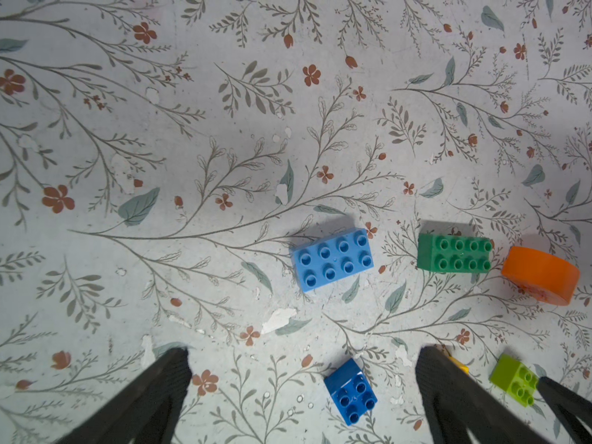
(1) Should the TCP slide left or right to align with the dark-blue square at (350, 392)?
Solution: Right.
(2) What up/down adjustment of the end effector, in its own frame, centers it on the dark-blue square at (350, 392)?
Solution: 12.4 centimetres down.
(3) How far forward must the end effector still travel before its fingertips draw even with the dark-blue square at (350, 392)?
Solution: 6.1 centimetres.
